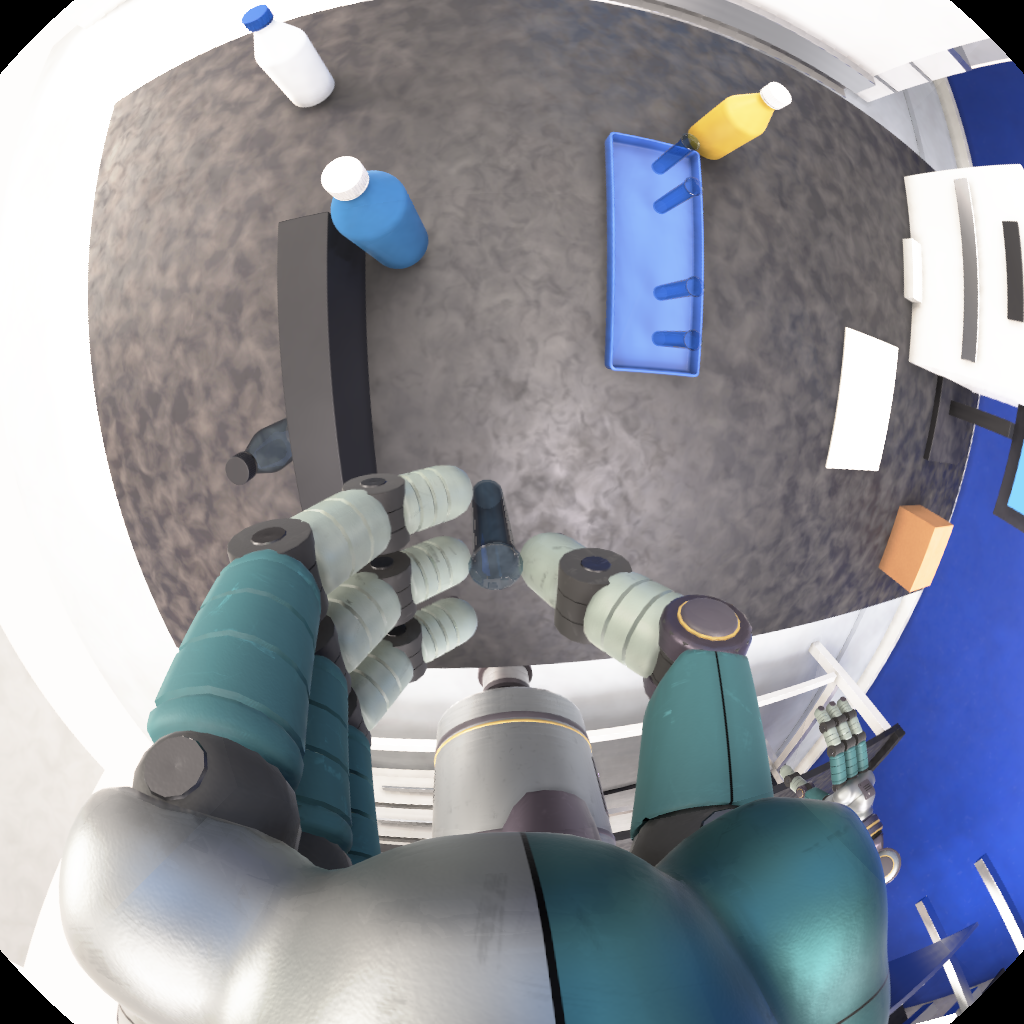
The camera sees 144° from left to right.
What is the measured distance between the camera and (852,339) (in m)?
0.525

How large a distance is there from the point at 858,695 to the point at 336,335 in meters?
2.775

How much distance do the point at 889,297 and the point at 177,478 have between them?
1422 mm

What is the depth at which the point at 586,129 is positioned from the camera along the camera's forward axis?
1.276 ft

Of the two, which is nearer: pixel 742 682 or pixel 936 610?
pixel 742 682

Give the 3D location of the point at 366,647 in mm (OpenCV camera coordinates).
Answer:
(-55, 51, 140)

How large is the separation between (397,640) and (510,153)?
23.52 inches

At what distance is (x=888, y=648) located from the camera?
2121 mm

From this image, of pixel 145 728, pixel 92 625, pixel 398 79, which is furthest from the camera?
pixel 145 728

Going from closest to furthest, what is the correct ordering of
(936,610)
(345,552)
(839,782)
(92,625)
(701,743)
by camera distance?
(701,743) < (345,552) < (839,782) < (92,625) < (936,610)

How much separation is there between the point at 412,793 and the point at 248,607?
8.142 ft

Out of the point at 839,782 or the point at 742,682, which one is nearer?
the point at 742,682

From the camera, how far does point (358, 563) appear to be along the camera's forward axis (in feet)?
0.431

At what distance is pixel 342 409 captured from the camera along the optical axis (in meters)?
0.419

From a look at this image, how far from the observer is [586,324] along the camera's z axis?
51.5 centimetres

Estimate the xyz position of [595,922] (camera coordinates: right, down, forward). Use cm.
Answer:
(0.7, 3.5, 2.2)

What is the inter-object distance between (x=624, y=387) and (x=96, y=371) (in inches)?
37.49

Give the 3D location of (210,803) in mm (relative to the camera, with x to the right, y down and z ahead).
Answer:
(-42, 40, 35)

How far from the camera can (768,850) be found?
0.035 m

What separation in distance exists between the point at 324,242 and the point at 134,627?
263.0cm

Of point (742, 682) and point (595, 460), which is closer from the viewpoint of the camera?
point (742, 682)

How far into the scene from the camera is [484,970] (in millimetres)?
17

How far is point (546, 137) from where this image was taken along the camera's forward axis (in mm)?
394
